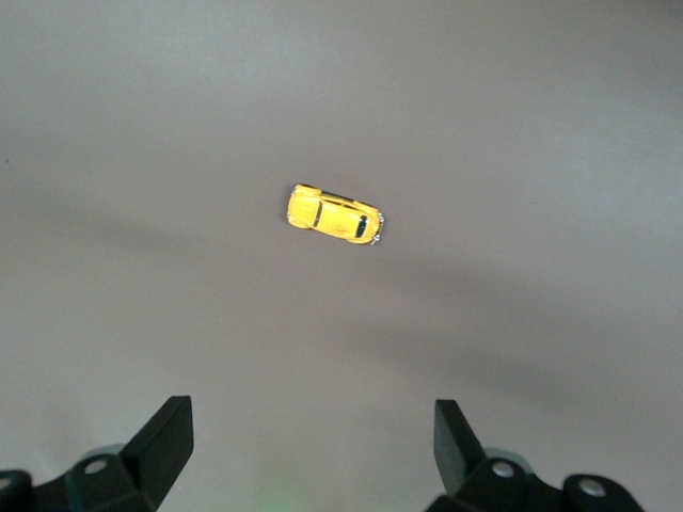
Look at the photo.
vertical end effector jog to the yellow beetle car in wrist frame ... 0.07 metres up.
